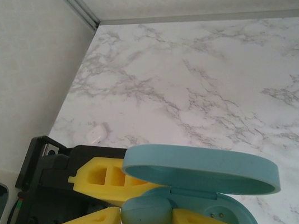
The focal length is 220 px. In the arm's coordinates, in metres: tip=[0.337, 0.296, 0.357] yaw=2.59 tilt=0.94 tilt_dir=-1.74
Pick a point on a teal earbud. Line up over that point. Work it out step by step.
Teal earbud: pixel (146, 212)
Spot straight below the gripper: (148, 215)
Error right in the image ≈ 0.001 m
Error up in the image ≈ 0.001 m
Image right, in the arm's axes = (cos(yaw), sin(yaw)) = (cos(2.59), sin(2.59)) = (-0.852, 0.524)
Image up, in the arm's axes = (-sin(yaw), cos(yaw)) = (-0.524, -0.852)
Move = error right × image right + error up × image up = 0.001 × (-0.852, 0.524) + 0.001 × (-0.524, -0.852) = (-0.001, 0.000) m
New position = tip + move = (0.337, 0.296) + (-0.001, 0.000) = (0.336, 0.296) m
Distance to move = √((-0.001)² + 0.000²) = 0.001 m
Lined up to begin with (within 0.02 m)? 0.001 < 0.02, so yes
